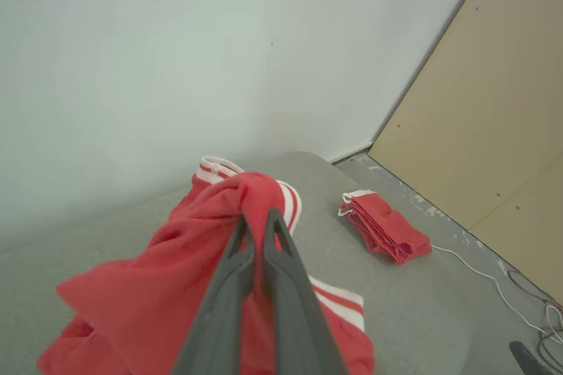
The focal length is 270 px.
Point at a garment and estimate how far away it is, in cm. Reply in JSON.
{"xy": [393, 239], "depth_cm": 45.2}
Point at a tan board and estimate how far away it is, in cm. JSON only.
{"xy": [506, 97], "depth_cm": 88.8}
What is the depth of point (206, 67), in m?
0.483
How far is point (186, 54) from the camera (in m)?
0.442
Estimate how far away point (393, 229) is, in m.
0.471
